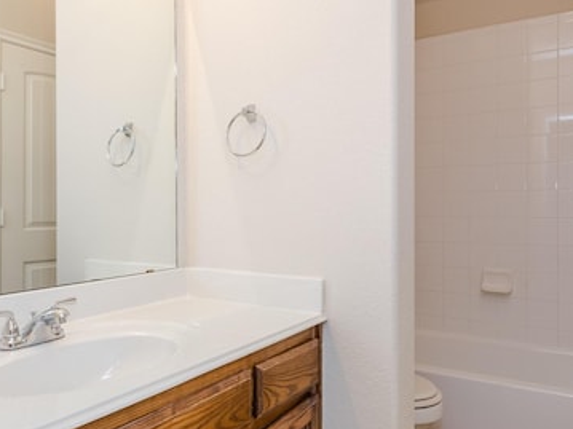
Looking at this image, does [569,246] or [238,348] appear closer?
[238,348]

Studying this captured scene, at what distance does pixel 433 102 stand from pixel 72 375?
2.61 meters

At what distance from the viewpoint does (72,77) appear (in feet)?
4.31

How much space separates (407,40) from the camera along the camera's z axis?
4.18 feet

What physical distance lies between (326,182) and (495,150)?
1.85 m

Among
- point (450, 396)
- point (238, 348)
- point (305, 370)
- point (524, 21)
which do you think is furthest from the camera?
point (524, 21)

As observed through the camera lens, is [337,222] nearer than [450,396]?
Yes

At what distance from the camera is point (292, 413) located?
3.86 feet

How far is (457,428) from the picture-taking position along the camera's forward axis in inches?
89.3

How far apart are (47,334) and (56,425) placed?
0.48 meters

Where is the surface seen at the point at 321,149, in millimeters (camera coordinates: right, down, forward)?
(99, -186, 1328)

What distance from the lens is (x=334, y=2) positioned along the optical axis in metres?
1.30

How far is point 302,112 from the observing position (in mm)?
1359

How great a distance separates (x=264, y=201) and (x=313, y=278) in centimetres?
28

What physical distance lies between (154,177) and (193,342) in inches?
26.9

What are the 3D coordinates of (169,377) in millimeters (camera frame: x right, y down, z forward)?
(-202, 282, 817)

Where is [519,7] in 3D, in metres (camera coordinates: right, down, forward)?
(1.35, -1.20, 2.71)

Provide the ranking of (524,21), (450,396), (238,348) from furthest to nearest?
(524,21)
(450,396)
(238,348)

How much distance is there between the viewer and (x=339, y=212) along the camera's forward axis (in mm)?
1298

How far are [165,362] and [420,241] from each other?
241 cm

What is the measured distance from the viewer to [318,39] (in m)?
1.33

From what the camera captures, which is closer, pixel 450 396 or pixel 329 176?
pixel 329 176

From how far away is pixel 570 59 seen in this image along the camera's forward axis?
254 cm
